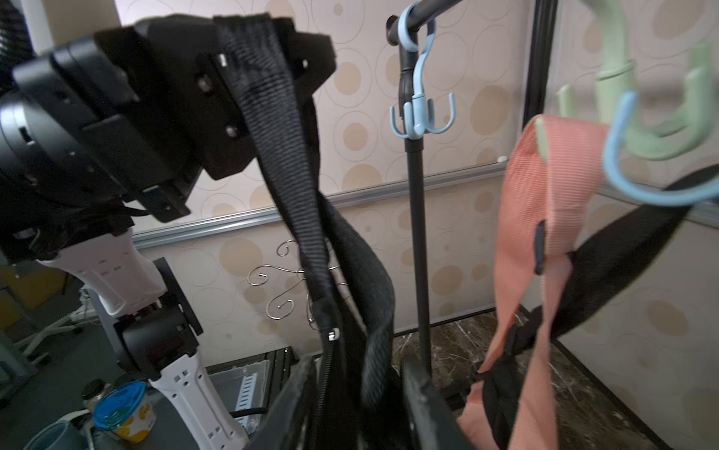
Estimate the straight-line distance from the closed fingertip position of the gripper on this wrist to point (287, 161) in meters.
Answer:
0.08

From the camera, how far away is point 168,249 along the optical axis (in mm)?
601

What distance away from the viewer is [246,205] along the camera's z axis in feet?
1.95

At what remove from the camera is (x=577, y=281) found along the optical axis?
151 millimetres

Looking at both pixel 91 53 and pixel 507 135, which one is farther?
pixel 507 135

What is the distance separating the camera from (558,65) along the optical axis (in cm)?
54.9

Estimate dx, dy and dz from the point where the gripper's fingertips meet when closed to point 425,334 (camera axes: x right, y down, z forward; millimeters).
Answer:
(128, 148, 386)

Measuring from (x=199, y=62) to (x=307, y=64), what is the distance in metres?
0.05

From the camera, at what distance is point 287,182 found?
10.2cm

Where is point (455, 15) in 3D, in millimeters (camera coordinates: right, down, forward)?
(203, -406, 525)

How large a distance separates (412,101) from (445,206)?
1.387 ft

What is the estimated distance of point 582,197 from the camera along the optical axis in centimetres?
13.5

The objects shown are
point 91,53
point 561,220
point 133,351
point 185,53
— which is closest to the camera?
point 91,53

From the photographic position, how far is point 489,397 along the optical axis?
273mm

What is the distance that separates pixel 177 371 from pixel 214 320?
378 millimetres

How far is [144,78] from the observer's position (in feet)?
0.32

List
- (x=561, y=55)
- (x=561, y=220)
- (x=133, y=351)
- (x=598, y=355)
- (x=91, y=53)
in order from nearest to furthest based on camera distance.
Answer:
(x=91, y=53) < (x=561, y=220) < (x=133, y=351) < (x=561, y=55) < (x=598, y=355)

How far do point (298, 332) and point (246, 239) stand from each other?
1.052 feet

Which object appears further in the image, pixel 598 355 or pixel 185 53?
pixel 598 355

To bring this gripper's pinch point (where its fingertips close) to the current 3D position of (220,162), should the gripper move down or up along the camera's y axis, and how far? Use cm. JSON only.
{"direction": "up", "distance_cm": 8.1}

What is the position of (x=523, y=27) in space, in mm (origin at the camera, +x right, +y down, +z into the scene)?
(368, -407, 559)

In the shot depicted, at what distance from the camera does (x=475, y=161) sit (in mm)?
655

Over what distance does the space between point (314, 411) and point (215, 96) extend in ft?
0.42

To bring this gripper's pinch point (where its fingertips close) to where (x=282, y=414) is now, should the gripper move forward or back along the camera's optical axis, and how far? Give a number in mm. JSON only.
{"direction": "back", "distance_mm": 30}

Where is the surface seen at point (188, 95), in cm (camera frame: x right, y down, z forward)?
(-7.6, -5.4, 11.3)

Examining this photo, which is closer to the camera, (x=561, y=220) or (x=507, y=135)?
(x=561, y=220)

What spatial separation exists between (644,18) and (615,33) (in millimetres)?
477
